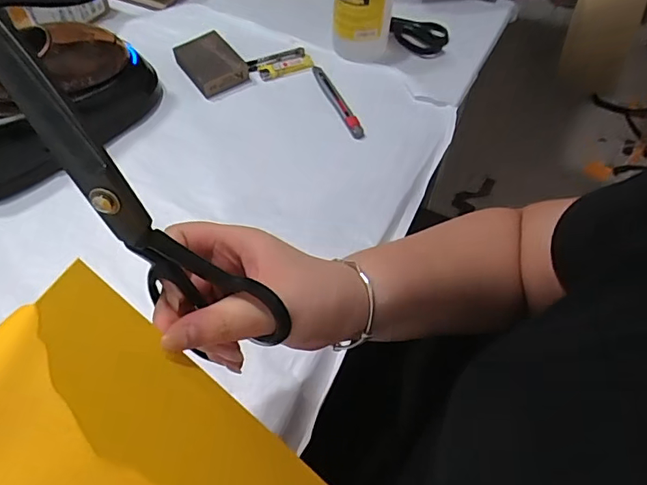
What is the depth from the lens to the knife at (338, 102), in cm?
64.3
